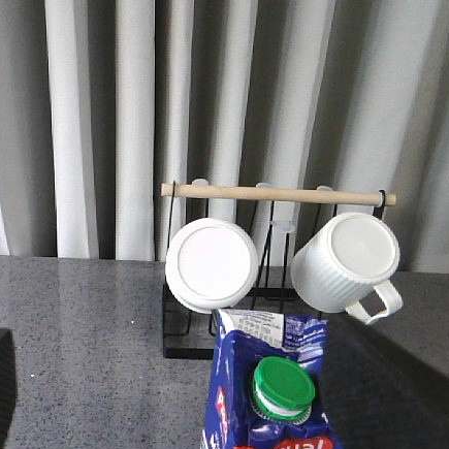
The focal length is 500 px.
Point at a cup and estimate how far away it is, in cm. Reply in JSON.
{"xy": [349, 260], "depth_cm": 47.3}
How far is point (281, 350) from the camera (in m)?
0.274
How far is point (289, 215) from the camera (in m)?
0.623
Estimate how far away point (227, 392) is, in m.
0.261
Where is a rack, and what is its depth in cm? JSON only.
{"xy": [182, 320], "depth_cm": 59.6}
